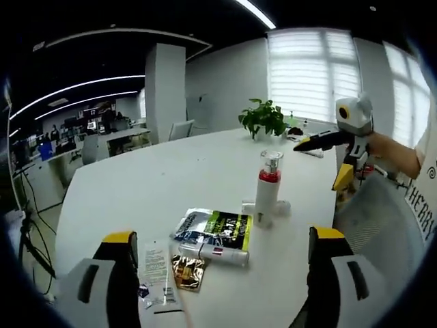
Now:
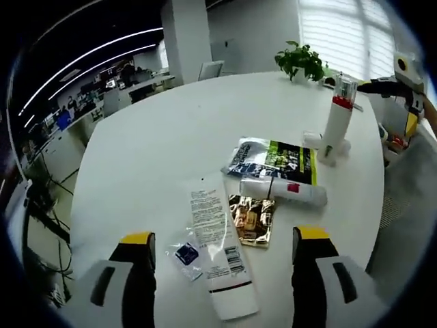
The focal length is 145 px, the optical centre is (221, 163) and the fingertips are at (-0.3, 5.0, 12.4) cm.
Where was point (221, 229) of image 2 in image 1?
[162, 276]
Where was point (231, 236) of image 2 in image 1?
[168, 281]
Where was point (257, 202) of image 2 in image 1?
[192, 261]
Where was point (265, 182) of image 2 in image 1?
[196, 247]
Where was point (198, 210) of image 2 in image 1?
[149, 263]
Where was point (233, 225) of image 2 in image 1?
[171, 275]
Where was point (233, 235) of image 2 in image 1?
[170, 280]
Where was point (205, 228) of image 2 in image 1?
[153, 275]
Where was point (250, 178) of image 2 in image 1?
[187, 243]
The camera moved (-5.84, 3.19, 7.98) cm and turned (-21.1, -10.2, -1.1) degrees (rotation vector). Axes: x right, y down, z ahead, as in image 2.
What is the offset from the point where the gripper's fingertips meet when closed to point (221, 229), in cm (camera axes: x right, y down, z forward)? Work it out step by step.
Match in image 1: (162, 276)
Lens distortion: too large to triangulate
Depth by eye ≈ 13.9 cm
Right of the camera ≈ 0.0 cm
Down from the camera ≈ 6.8 cm
From the fingertips = (right, down, depth) - fingertips = (0.0, 6.8, 13.9) - (-0.3, 5.0, 12.4) = (0.3, 1.8, 1.5) cm
Would closing now pinch that exact spot? maybe
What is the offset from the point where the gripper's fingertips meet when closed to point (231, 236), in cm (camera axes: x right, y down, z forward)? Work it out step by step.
Match in image 1: (168, 281)
Lens distortion: too large to triangulate
Depth by eye ≈ 13.3 cm
Right of the camera ≈ 1.0 cm
Down from the camera ≈ 7.4 cm
From the fingertips = (right, down, depth) - fingertips = (1.0, 7.4, 13.3) - (-0.3, 5.0, 12.4) = (1.3, 2.4, 0.9) cm
Would closing now pinch that exact spot? no
